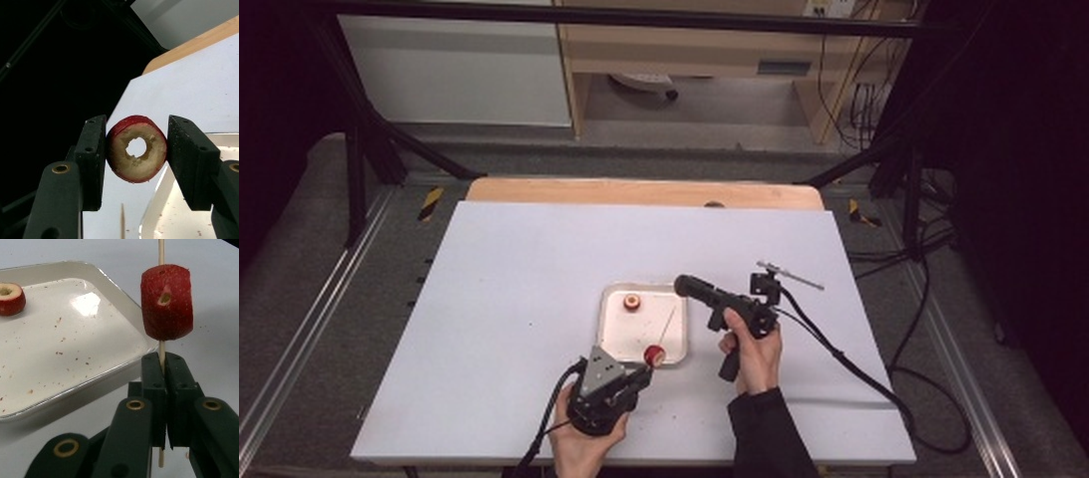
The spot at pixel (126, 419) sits six centimetres from the camera.
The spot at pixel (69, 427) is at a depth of fourteen centimetres.
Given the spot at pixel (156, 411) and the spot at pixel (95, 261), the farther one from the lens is the spot at pixel (95, 261).
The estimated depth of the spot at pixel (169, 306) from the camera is eight centimetres.
